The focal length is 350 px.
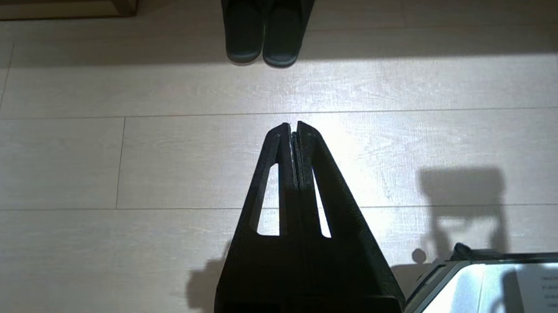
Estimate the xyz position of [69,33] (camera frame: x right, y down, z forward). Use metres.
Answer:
(-0.482, -0.283, 0.764)

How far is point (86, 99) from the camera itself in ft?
2.391

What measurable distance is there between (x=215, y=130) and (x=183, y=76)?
144 millimetres

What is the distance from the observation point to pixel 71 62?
0.748 meters

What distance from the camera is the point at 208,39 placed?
761 mm

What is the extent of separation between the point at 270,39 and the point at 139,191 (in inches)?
16.59

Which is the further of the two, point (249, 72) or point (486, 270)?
point (249, 72)

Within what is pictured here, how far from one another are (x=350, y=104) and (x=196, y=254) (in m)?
0.431

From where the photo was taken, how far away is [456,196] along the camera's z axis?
2.247ft

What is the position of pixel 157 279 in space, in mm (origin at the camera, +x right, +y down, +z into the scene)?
(-228, 231, 646)

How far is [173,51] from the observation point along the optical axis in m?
0.754

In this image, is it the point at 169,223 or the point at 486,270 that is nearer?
the point at 486,270

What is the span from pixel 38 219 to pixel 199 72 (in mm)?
443

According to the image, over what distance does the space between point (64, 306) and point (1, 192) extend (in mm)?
273

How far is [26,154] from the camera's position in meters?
0.701

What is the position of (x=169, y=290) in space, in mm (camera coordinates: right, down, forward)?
(-204, 249, 642)

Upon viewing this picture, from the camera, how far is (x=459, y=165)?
698 millimetres

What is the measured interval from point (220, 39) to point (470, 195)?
606 mm

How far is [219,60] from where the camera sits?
0.749 meters

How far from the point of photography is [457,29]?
764mm
